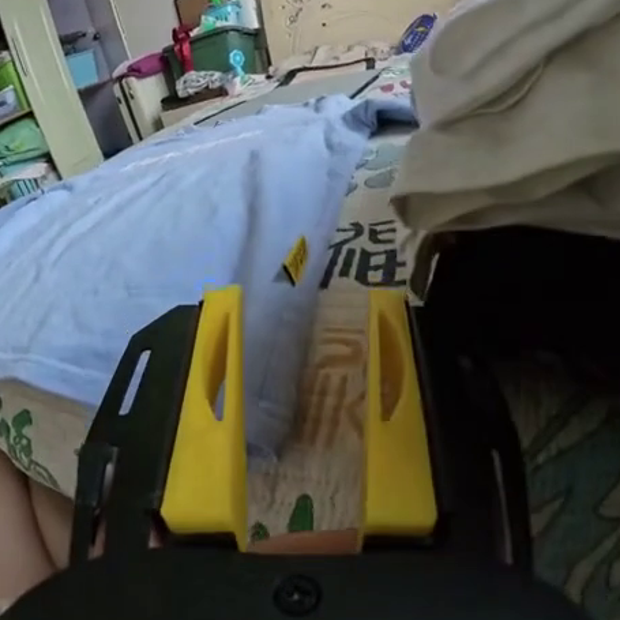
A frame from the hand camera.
Looking through the camera, the point at (76, 11) is about 2.63 m away.
Looking through the camera, the point at (339, 2) is about 2.18 m away.
Looking through the camera, the point at (104, 32) is about 2.79 m away.
Looking through the camera, the point at (510, 374) is about 0.19 m away.
Looking through the camera, the point at (421, 27) is about 2.04 m away.
Looking through the camera, the point at (288, 275) is about 0.29 m away.
Straight-line distance, the point at (104, 32) to the point at (421, 27): 2.91 m.
The photo places the point at (522, 89) at a depth of 0.10 m.
